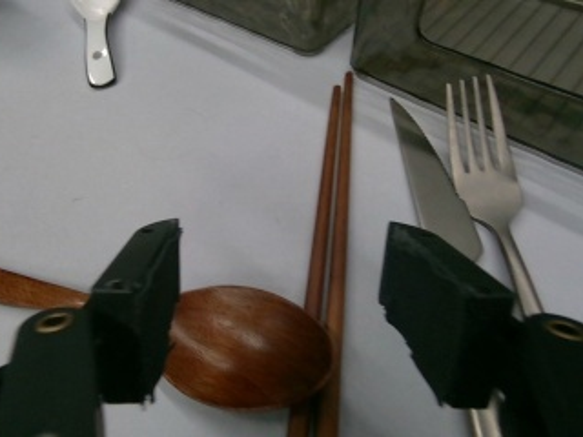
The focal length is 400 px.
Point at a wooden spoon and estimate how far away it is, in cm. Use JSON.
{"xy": [237, 346], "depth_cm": 13.0}
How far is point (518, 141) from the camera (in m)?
0.178
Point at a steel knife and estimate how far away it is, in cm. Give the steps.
Pixel: (434, 182)
Opposite edges: (410, 193), (447, 172)
Apparent span = sqrt((447 - 410)^2 + (193 - 172)^2) = 43 px
True span: about 2.0 cm
Distance = focal length * true span / apparent span = 400 * 2.0 / 43 = 18.6 cm
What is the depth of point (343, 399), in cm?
13.1
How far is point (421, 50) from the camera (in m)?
0.181
